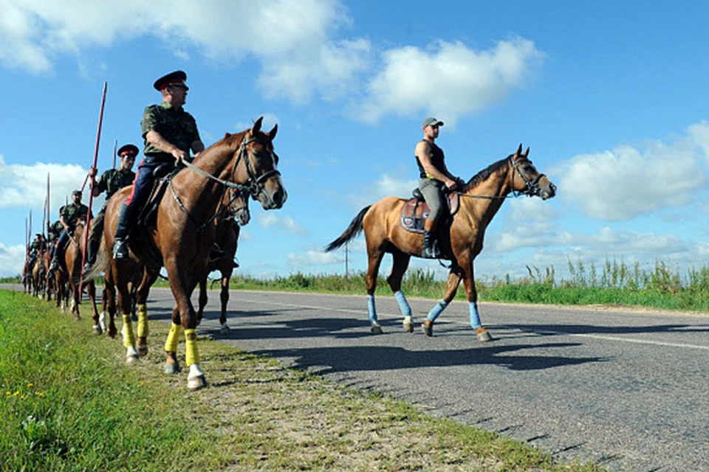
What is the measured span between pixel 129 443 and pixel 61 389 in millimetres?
1599

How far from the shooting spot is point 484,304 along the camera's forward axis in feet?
52.4

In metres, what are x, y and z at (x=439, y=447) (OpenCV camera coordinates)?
(0.49, 1.22, 3.34)

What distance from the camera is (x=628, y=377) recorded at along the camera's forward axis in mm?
5395

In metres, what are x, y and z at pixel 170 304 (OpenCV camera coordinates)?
(-5.49, 2.06, 17.27)

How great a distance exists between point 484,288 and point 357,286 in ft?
23.1

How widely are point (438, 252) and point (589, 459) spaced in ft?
19.8

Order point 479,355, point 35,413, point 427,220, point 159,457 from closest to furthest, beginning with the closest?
1. point 159,457
2. point 35,413
3. point 479,355
4. point 427,220

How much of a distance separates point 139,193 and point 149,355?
1990 mm

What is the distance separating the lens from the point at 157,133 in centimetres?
630

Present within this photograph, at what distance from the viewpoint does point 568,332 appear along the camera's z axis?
8.84m

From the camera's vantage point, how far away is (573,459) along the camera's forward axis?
3.18 meters

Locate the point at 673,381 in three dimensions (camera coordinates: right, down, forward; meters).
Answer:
(2.86, 1.31, 5.21)

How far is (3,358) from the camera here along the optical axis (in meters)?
6.00

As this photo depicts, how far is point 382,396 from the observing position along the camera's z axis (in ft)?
15.4

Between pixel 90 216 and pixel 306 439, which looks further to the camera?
pixel 90 216

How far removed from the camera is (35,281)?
2236 centimetres

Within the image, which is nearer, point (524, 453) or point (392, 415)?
point (524, 453)

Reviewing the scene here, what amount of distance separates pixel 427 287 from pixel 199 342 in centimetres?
1639

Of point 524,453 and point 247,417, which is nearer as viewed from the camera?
point 524,453

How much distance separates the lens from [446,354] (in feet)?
22.7

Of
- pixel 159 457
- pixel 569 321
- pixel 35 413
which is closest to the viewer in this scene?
pixel 159 457

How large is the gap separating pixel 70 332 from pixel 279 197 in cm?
546
